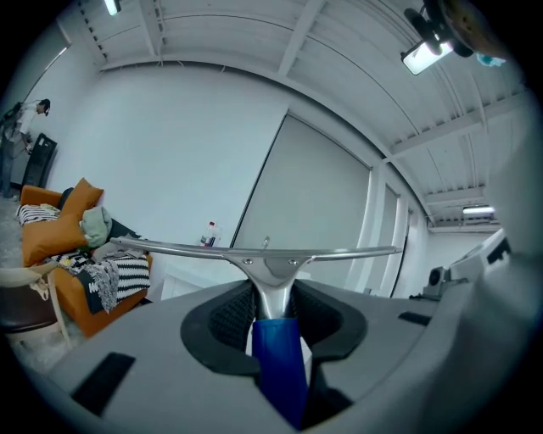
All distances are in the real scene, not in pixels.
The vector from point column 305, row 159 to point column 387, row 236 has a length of 1.96 meters.
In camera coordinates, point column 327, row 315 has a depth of 0.06 meters.
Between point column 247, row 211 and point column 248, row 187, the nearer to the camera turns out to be point column 248, row 187.
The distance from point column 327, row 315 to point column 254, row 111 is 1.60 meters.
